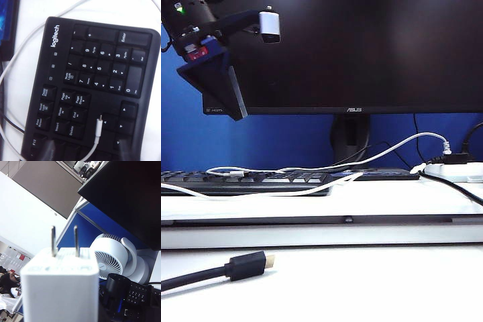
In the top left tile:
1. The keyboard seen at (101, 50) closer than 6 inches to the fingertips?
yes
